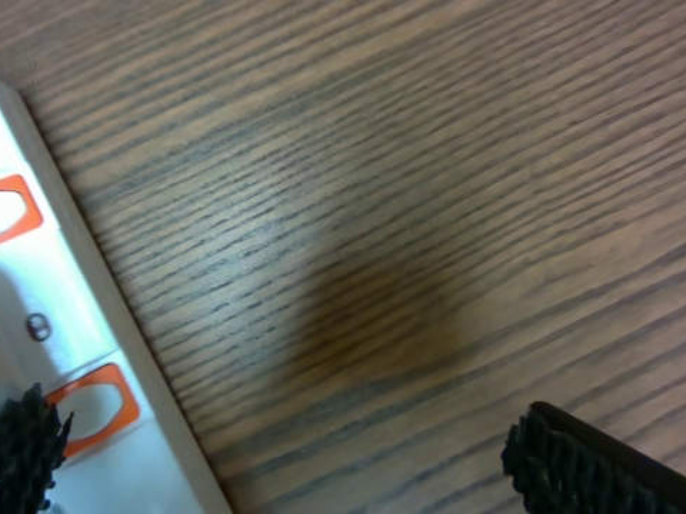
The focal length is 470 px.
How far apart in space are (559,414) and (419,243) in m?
0.060

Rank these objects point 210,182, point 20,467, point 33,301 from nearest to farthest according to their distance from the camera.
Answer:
point 20,467 < point 33,301 < point 210,182

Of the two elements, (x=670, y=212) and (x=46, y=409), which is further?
(x=670, y=212)

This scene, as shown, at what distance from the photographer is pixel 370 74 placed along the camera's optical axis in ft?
0.453

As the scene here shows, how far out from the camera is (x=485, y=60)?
0.463 feet

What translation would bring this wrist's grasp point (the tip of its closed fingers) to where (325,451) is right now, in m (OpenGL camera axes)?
(0.004, -0.021, -0.037)

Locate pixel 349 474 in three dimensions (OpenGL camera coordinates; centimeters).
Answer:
(0.2, -6.1, -13.2)

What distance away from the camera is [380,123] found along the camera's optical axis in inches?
5.41

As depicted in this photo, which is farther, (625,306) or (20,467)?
(625,306)

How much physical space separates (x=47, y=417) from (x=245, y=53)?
109 mm

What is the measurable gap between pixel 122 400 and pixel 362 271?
7.2cm

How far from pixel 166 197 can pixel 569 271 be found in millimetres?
119

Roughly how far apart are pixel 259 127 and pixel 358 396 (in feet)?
0.271

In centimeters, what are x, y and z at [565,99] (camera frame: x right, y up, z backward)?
(6.5, 4.7, -14.3)

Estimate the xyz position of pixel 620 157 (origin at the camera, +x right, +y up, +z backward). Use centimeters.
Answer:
(8.1, 2.9, -14.3)

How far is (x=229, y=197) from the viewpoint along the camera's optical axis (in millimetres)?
133

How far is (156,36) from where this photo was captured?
0.133 m

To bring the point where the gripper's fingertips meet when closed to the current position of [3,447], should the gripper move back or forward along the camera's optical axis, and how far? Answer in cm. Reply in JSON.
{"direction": "back", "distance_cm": 2.4}

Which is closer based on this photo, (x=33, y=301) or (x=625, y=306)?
(x=33, y=301)

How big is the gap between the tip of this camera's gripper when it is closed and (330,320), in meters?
0.043

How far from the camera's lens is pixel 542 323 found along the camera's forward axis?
13.8cm

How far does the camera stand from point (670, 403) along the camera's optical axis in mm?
140

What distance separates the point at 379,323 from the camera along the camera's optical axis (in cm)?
13.5

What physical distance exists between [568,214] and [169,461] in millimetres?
128

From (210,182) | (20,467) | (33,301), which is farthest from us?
(210,182)

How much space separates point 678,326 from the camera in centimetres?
14.2

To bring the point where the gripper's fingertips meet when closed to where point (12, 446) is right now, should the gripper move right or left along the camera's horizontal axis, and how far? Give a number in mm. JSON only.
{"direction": "left", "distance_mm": 46}
